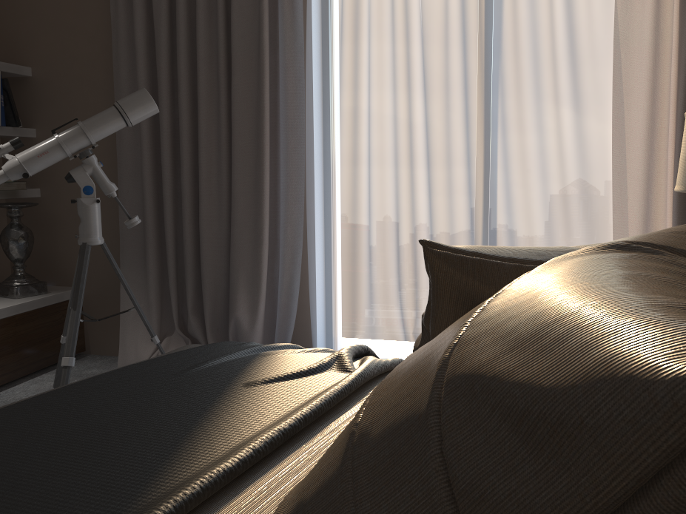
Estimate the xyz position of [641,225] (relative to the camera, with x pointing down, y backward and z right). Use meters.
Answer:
(-0.14, -2.82, 1.35)

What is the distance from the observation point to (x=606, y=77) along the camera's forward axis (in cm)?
283

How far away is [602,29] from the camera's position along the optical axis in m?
2.81

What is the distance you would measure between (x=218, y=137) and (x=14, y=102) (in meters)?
1.14

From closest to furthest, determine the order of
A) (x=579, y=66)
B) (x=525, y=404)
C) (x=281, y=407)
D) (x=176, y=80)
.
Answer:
(x=525, y=404) < (x=281, y=407) < (x=579, y=66) < (x=176, y=80)

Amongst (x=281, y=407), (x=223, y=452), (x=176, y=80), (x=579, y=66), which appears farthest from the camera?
(x=176, y=80)

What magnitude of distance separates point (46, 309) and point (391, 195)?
1.91 metres

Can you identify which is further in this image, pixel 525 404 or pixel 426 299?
pixel 426 299

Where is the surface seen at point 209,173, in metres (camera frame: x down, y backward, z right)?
(-0.42, -3.33, -0.65)

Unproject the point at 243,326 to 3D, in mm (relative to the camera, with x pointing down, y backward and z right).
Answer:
(337, -3237, -478)

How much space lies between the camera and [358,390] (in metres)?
1.37

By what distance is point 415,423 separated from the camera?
0.45 metres

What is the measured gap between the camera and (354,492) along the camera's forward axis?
482 mm

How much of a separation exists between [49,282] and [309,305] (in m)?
1.55

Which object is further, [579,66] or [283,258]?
[283,258]

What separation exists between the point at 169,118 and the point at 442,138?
4.52 feet

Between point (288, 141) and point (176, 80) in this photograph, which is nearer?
point (288, 141)

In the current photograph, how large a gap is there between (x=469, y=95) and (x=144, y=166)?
1.67m

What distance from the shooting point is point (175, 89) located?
3426 mm

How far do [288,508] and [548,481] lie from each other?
11.8 inches

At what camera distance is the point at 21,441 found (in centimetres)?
113

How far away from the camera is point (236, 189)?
3251mm

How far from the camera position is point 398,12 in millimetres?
3012
